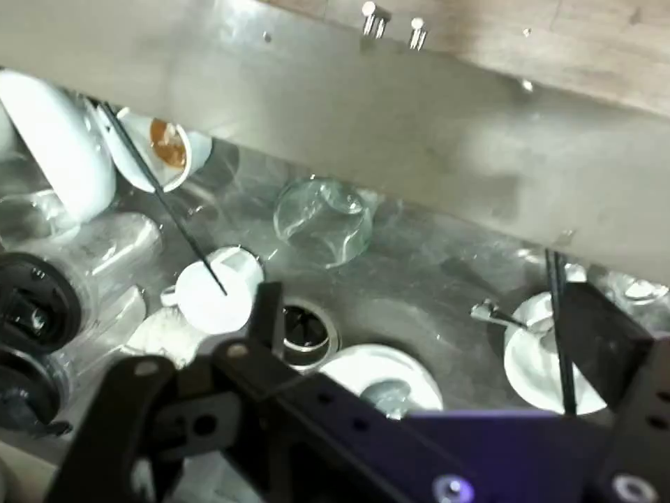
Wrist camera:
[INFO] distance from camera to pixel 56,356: 50 centimetres
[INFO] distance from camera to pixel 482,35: 124 centimetres
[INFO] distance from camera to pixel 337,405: 9 centimetres
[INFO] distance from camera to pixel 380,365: 59 centimetres
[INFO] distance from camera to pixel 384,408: 59 centimetres
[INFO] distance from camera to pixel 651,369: 10 centimetres
